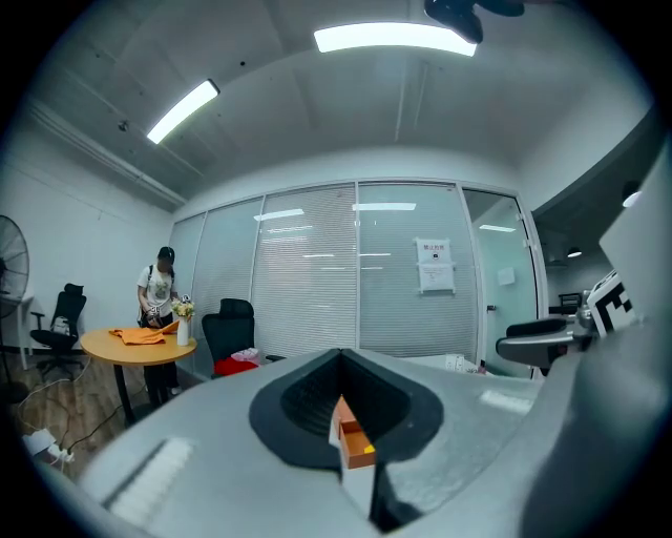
Q1. Can you tell how far the point at (237, 328) is from the camera? Give it in cm.
A1. 118.2 centimetres

Q2. Can you tell how far the point at (381, 168) is from the camera? Give it in cm.
A2. 147.4 centimetres

Q3. Can you tell how far the point at (446, 363) is from the camera? Give it in cm.
A3. 63.3 centimetres

Q4. Can you tell how far the point at (361, 220) is from the camera? Give it in cm.
A4. 141.8 centimetres

Q5. Can you tell how far the point at (359, 211) is from the camera? Give it in cm.
A5. 143.6 centimetres

Q6. Can you tell how far the point at (437, 348) is from the camera? Give it in cm.
A6. 112.7 centimetres

Q7. Depth of the point at (429, 334) from the viewer? Give it in cm.
A7. 115.9 centimetres

